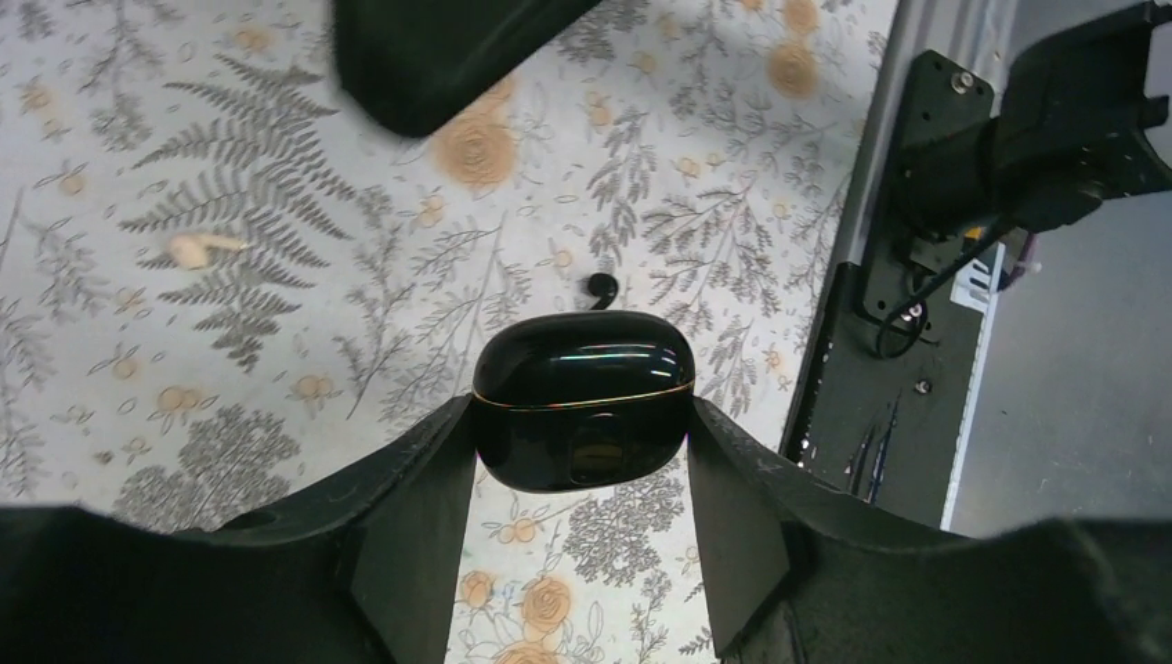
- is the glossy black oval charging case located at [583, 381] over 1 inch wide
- yep
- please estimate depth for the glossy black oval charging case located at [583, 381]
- approx. 5.1 inches
